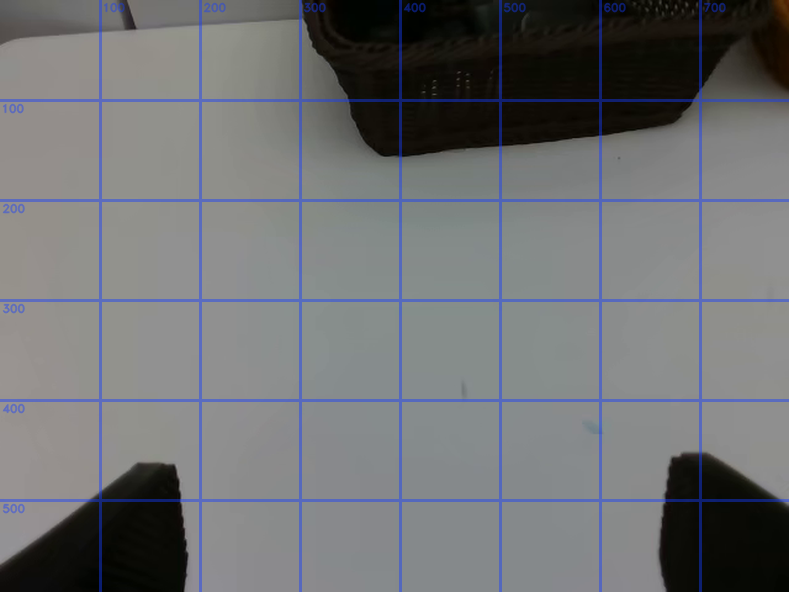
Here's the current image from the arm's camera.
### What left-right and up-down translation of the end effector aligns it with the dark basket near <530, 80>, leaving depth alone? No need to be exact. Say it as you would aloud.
right by eight centimetres; up by two centimetres

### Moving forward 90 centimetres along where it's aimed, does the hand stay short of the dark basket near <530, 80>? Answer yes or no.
no

